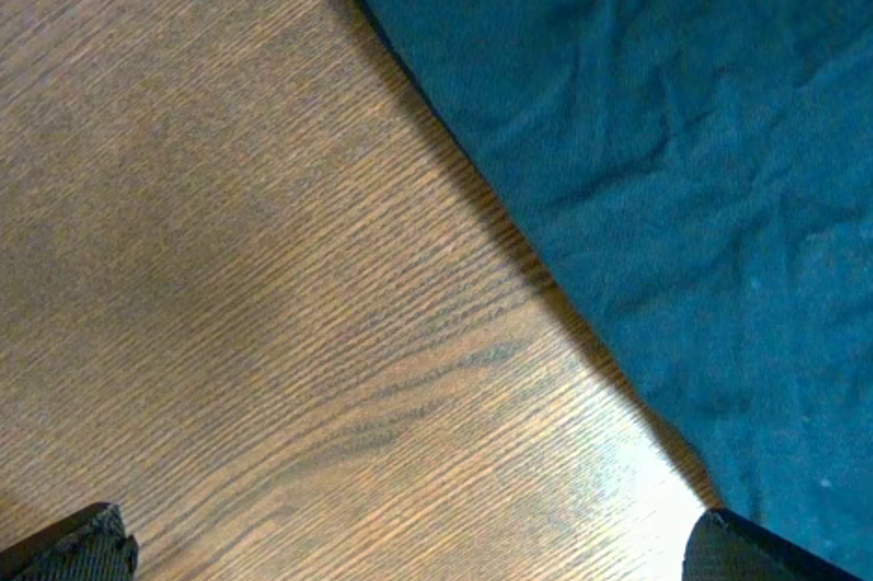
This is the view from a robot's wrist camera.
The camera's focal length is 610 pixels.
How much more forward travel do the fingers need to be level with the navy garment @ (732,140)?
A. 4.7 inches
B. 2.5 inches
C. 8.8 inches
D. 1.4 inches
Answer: A
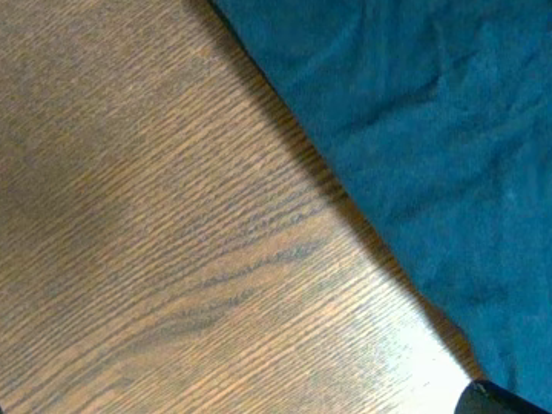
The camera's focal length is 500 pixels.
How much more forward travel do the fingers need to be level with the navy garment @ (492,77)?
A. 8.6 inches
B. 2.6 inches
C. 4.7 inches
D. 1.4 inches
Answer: C
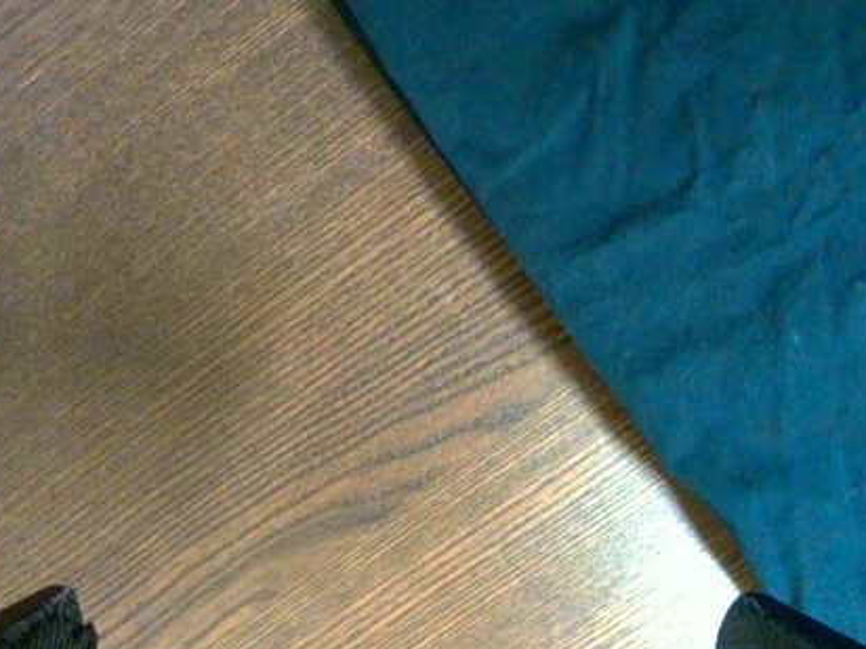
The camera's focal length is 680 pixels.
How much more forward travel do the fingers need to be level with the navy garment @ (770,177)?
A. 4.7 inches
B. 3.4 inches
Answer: A
